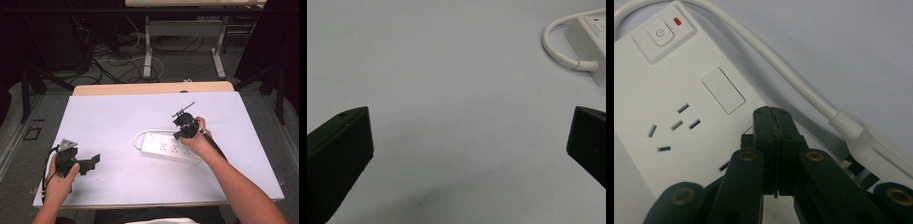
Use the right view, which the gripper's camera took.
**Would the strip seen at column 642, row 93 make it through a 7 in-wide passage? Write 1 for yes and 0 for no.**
1

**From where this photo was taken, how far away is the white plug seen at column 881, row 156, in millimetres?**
Around 99 mm.

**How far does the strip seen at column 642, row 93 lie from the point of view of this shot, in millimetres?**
Looks like 127 mm.

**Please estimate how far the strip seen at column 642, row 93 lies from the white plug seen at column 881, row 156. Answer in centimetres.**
My estimate is 13.9 cm.

